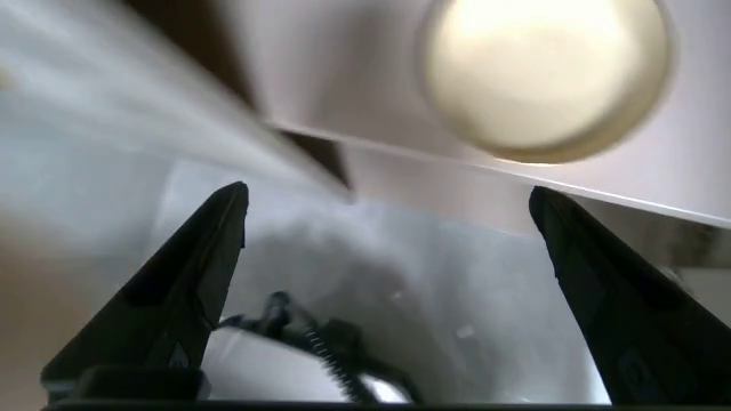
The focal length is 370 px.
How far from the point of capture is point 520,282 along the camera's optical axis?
60.3 centimetres

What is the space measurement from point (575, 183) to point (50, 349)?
0.839m

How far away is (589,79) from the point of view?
231 millimetres

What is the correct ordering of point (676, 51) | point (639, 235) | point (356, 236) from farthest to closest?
point (356, 236) > point (639, 235) > point (676, 51)

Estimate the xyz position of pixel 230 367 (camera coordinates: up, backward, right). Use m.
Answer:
(-0.203, -0.462, -0.167)

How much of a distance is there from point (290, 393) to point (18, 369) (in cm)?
49.8

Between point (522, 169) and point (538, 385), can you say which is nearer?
point (522, 169)

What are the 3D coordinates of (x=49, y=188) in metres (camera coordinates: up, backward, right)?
(0.024, -0.571, -0.486)

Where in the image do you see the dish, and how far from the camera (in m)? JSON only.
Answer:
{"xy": [546, 74], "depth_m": 0.236}

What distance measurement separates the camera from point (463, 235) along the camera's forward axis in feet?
2.073

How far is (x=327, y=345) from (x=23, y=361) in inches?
21.54

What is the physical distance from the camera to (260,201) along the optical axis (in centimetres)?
72.1

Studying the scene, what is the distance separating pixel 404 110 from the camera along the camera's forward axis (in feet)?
0.855

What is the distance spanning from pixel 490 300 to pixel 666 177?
1.411 ft

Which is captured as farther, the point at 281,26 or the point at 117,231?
the point at 117,231

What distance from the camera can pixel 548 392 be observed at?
577mm

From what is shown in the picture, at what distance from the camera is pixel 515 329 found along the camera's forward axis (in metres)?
0.596

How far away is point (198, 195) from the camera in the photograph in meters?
0.757
